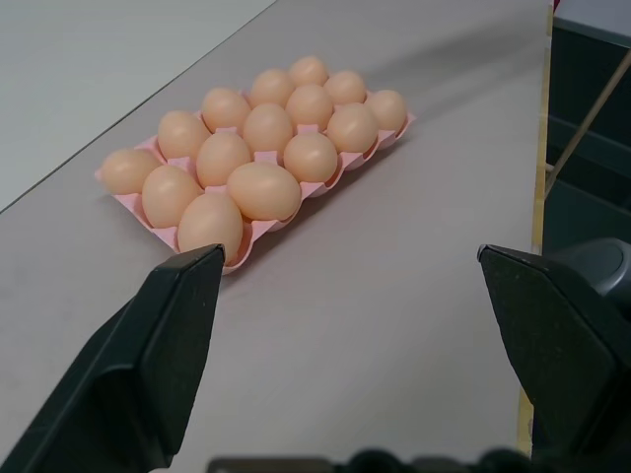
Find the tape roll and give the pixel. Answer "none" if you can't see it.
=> none
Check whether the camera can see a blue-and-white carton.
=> No
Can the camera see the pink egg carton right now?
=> Yes
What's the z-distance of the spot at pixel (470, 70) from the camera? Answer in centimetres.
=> ~43.6 cm
